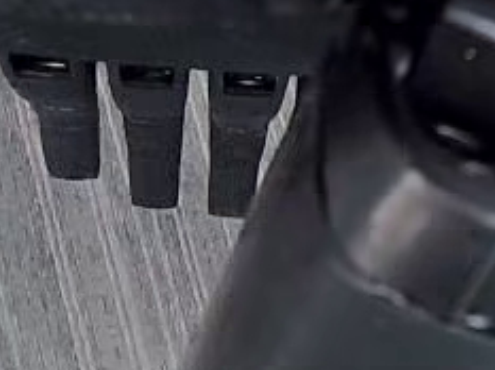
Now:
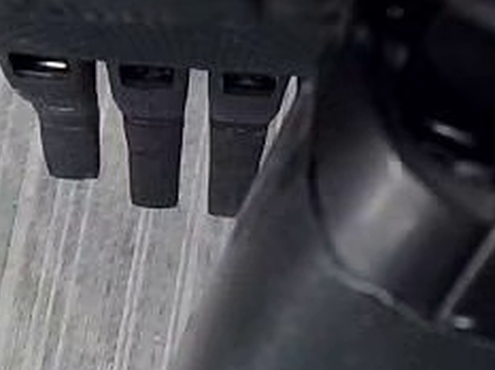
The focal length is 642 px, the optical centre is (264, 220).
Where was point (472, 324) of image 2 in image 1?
on the gripper
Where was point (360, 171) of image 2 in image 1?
on the gripper
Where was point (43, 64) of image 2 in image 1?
on the gripper
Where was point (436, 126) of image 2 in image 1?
on the gripper
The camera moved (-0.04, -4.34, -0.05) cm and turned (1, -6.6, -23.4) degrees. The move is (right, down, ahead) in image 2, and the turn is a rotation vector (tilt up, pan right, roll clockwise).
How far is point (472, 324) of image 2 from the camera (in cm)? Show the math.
In image 1: it moves with the camera, so can't triangulate
Depth ≈ 5.1 cm
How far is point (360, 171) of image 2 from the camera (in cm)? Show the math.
In image 1: it moves with the camera, so can't triangulate
Depth ≈ 5.0 cm
